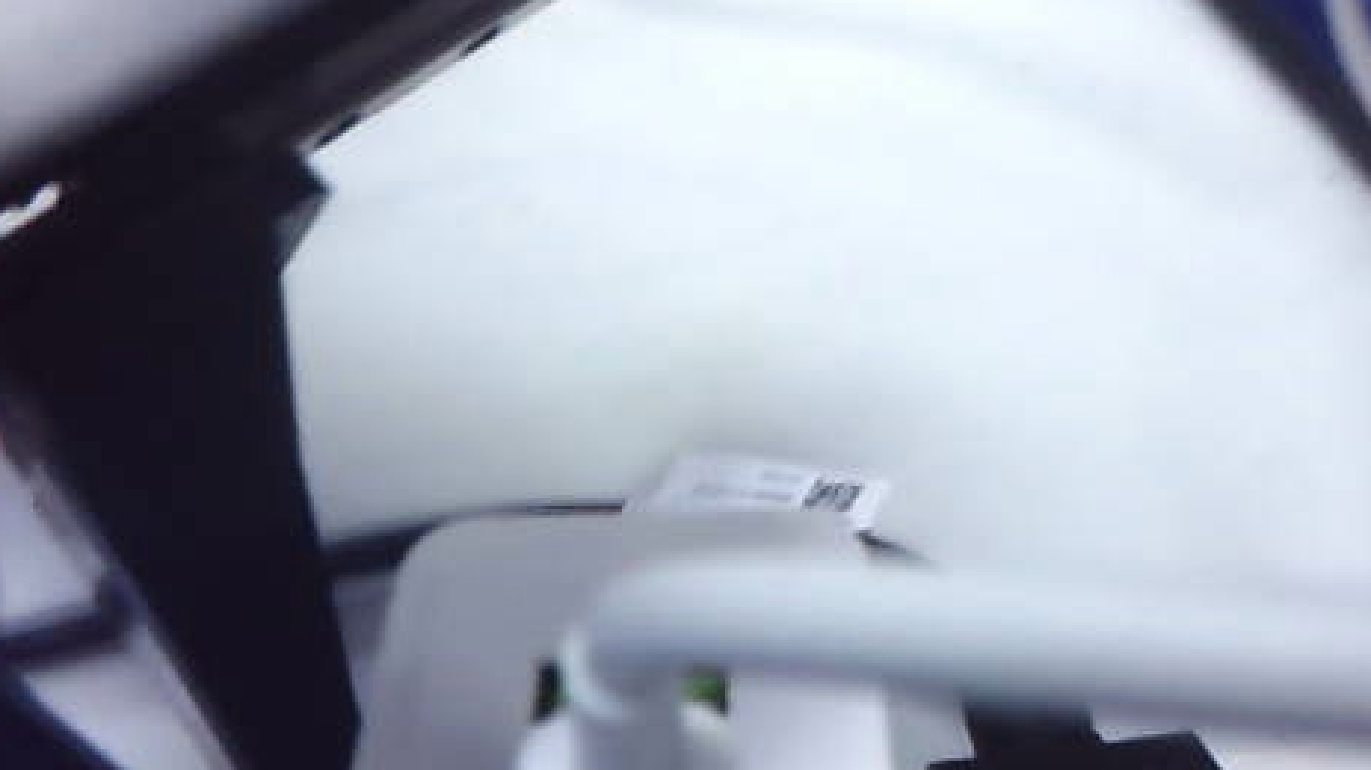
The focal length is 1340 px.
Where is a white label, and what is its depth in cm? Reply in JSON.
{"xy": [700, 484], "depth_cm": 20.9}
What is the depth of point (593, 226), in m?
0.243
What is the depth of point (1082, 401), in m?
0.217
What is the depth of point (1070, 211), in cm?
24.2
